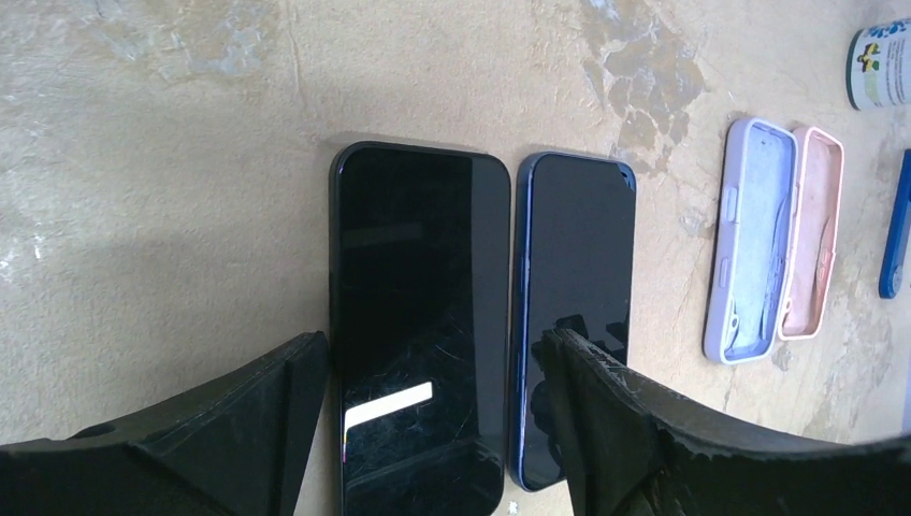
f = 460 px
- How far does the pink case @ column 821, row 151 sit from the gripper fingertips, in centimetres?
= 35.8
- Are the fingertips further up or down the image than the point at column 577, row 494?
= up
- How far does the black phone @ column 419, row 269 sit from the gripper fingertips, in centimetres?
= 2.8
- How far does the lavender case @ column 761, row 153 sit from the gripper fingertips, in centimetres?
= 26.6
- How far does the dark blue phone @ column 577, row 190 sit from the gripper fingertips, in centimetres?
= 9.6
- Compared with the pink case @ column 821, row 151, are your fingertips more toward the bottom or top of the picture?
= bottom
